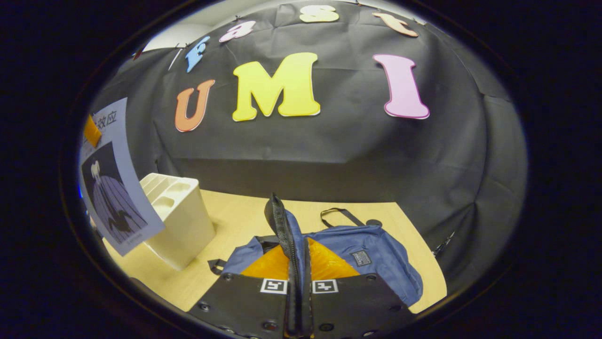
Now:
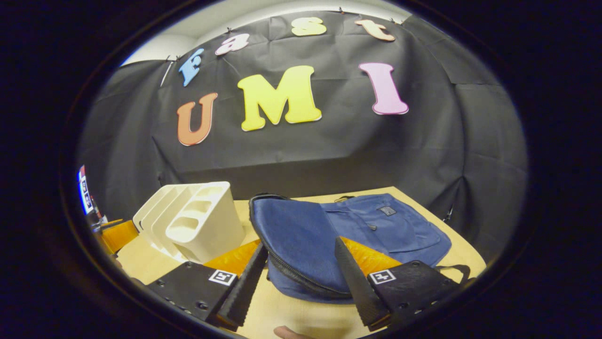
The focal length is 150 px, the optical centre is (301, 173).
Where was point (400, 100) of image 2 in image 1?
[421, 101]
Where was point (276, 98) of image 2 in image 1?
[271, 86]
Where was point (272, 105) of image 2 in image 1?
[266, 94]
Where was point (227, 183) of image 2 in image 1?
[196, 181]
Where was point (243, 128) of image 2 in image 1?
[234, 118]
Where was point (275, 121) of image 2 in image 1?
[267, 113]
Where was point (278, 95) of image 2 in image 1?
[273, 84]
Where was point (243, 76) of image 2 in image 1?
[241, 63]
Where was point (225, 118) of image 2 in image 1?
[219, 107]
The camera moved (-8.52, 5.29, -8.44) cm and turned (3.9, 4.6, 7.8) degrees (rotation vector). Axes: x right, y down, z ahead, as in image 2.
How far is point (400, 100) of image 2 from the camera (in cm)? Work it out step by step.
In image 1: (421, 101)
Lens distortion: too large to triangulate
Depth ≈ 46.0 cm
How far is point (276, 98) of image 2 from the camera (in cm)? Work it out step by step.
In image 1: (271, 86)
Lens distortion: too large to triangulate
Depth ≈ 55.3 cm
